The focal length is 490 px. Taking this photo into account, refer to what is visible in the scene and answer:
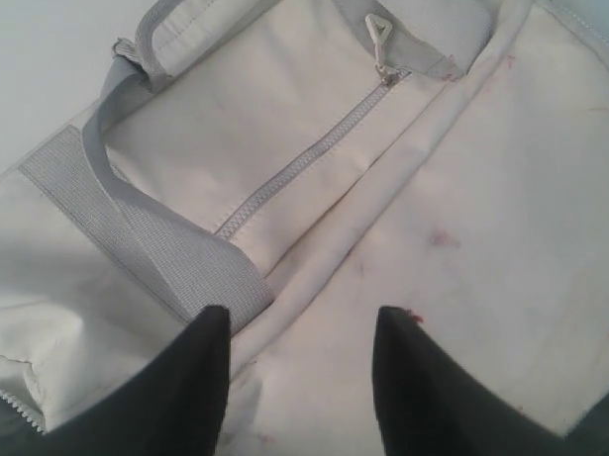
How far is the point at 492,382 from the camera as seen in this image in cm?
30.0

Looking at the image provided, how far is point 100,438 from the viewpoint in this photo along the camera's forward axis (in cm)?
6.5

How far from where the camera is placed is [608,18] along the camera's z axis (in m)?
0.411

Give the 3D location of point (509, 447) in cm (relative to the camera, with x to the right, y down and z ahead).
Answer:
(2.7, 2.9, 6.7)

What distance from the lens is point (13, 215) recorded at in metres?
0.266

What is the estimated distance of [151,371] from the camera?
0.280ft

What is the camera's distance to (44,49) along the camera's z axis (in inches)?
11.56

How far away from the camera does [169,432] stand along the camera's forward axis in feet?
0.223

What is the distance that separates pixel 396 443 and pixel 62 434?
0.063 meters

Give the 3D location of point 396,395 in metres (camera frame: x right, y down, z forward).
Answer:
(0.019, 0.034, 0.101)

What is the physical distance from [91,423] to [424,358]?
0.186 ft

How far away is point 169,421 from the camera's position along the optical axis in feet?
0.231

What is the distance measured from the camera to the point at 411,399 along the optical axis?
0.092 m

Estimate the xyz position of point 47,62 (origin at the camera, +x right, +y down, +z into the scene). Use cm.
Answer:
(-15.7, -10.1, 29.5)

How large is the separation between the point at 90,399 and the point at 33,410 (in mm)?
34
